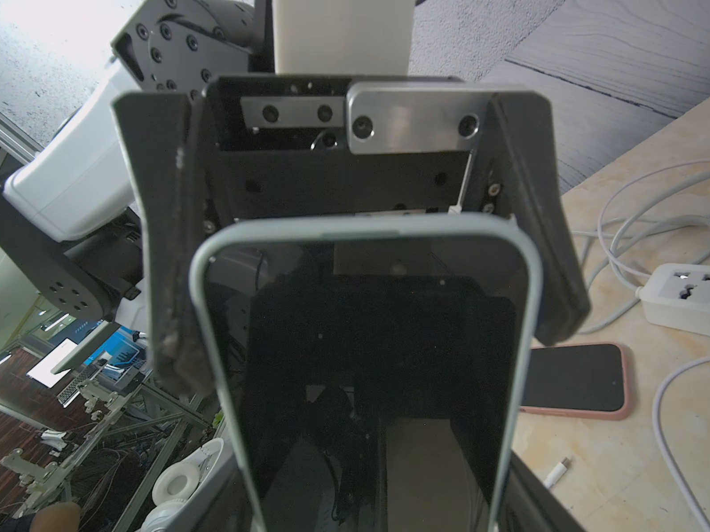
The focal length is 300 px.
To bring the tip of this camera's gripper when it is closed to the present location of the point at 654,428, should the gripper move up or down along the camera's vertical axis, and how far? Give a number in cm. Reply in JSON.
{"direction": "down", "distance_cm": 6.4}

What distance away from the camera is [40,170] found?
0.783 ft

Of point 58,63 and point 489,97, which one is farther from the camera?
point 58,63

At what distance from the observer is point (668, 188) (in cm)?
35.0

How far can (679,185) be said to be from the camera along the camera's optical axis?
1.077 ft

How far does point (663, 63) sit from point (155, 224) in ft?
2.26

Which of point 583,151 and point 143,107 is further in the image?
point 583,151

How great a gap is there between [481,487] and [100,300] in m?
0.32

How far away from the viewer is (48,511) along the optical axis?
0.74 m

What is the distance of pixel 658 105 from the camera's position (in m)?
0.45

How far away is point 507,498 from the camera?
7.5cm

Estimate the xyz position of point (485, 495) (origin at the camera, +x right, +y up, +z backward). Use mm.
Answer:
(36, -59, -77)

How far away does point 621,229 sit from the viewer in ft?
1.08

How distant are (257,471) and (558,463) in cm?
28.5

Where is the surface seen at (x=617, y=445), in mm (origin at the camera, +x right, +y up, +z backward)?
(217, -138, -224)

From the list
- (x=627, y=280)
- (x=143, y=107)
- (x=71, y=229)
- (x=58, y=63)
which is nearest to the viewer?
(x=143, y=107)

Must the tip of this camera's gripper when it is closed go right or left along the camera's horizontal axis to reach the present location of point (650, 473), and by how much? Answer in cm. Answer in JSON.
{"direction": "right", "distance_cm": 21.5}

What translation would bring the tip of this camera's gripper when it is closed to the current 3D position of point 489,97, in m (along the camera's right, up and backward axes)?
(0.032, 0.101, 0.005)

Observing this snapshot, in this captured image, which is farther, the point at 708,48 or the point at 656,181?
the point at 708,48

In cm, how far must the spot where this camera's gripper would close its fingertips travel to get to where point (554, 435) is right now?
26.4

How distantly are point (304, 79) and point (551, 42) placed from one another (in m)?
0.55

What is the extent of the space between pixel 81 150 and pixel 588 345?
1.517 ft

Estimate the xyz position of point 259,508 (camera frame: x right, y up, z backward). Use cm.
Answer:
(-2.6, -6.3, -8.2)

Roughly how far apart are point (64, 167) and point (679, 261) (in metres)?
0.55

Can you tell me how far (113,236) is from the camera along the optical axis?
0.29 metres

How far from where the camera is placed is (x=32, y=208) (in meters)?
0.25

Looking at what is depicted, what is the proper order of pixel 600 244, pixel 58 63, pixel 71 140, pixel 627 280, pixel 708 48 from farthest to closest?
pixel 58 63, pixel 708 48, pixel 600 244, pixel 627 280, pixel 71 140
